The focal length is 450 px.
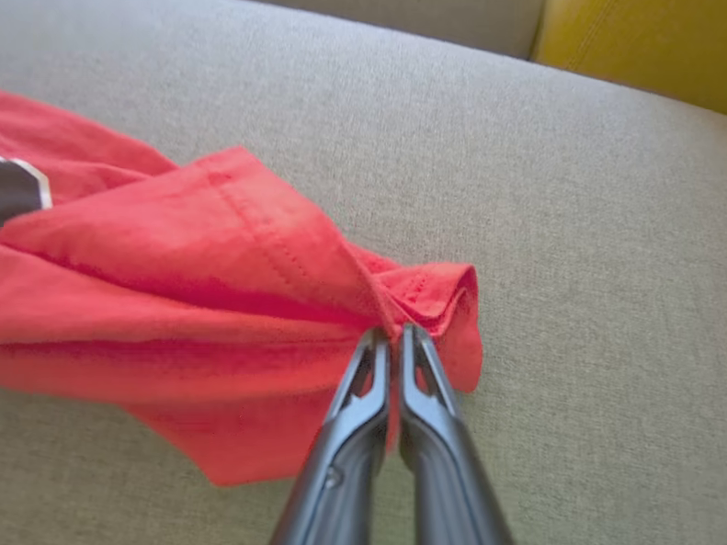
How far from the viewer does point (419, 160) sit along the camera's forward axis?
0.25 metres

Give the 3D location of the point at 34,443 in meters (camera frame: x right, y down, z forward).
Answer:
(-0.120, 0.062, 0.164)

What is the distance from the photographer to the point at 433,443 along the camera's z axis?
0.238 feet

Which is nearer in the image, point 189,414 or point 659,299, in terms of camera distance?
point 189,414

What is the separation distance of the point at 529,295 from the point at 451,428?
0.15 meters

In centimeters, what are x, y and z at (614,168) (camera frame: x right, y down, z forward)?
(14.7, -6.1, 26.1)

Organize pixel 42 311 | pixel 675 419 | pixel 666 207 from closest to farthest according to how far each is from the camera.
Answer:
pixel 42 311 < pixel 675 419 < pixel 666 207

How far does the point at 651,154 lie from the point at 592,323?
138 millimetres

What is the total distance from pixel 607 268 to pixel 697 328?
0.05m

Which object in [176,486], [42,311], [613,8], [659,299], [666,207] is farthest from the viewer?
[613,8]

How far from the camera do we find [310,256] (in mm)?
126

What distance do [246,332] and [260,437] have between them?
0.120ft

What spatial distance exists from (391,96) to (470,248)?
0.12 meters

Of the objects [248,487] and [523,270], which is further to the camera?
[523,270]

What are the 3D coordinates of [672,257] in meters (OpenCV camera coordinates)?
(0.162, -0.008, 0.229)

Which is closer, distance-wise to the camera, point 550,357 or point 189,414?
point 189,414

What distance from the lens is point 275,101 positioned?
0.26 metres

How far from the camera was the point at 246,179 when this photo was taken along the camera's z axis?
155mm

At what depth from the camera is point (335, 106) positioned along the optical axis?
26.8 centimetres

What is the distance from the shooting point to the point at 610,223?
237mm

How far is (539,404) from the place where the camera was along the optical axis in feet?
0.60

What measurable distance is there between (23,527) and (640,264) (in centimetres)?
28.3

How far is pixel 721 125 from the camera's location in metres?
0.30
